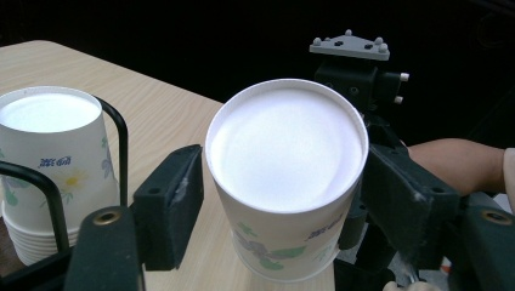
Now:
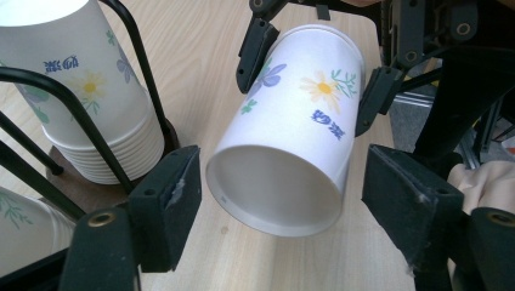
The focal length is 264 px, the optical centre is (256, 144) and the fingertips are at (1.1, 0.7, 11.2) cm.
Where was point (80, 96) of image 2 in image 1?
[60, 187]
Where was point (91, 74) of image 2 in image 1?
[78, 171]
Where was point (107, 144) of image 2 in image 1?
[67, 232]
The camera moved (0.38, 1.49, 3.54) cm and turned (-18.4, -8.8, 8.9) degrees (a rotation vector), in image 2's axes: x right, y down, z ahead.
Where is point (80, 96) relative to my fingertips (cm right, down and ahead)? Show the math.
Match in image 1: (60, 187)
Lens distortion: small
Without the rotation = (60, 187) rotated by (18.4, 8.8, -8.9) degrees = (121, 126)
Parallax in x = 121 − 80 = 41 px
Pixels from centre = 121 − 256 = -135 px
Depth = (focal length × move right − pixels from centre × move ahead) ÷ parallax = (264 × 0.38 − (-135) × 3.54) ÷ 41 = (100.32 − (-477.9)) ÷ 41 = 578.22 ÷ 41 = 14.1 cm
Right of the camera = (x − centre x) × depth ÷ focal length = (80 − 256) × 14.1 ÷ 264 = -9.4 cm
Down from the camera = (y − centre y) × depth ÷ focal length = (96 − 144) × 14.1 ÷ 264 = -2.6 cm
Offset = (right, down, depth) − fingertips = (-9.4, -2.6, 14.1) − (1.1, 0.7, 11.2) = (-10.5, -3.3, 2.9) cm
Would the fingertips close on that exact spot? no
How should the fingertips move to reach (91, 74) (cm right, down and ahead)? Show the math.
Match in image 1: (78, 171)
Lens distortion: small
Without the rotation = (78, 171) rotated by (18.4, 8.8, -8.9) degrees = (131, 109)
Parallax in x = 131 − 91 = 40 px
Pixels from centre = 131 − 256 = -125 px
Depth = (focal length × move right − pixels from centre × move ahead) ÷ parallax = (264 × 0.38 − (-125) × 3.54) ÷ 40 = (100.32 − (-442.5)) ÷ 40 = 542.82 ÷ 40 = 13.6 cm
Right of the camera = (x − centre x) × depth ÷ focal length = (91 − 256) × 13.6 ÷ 264 = -8.5 cm
Down from the camera = (y − centre y) × depth ÷ focal length = (74 − 144) × 13.6 ÷ 264 = -3.6 cm
Offset = (right, down, depth) − fingertips = (-8.5, -3.6, 13.6) − (1.1, 0.7, 11.2) = (-9.6, -4.3, 2.4) cm
Would the fingertips close on that exact spot? no
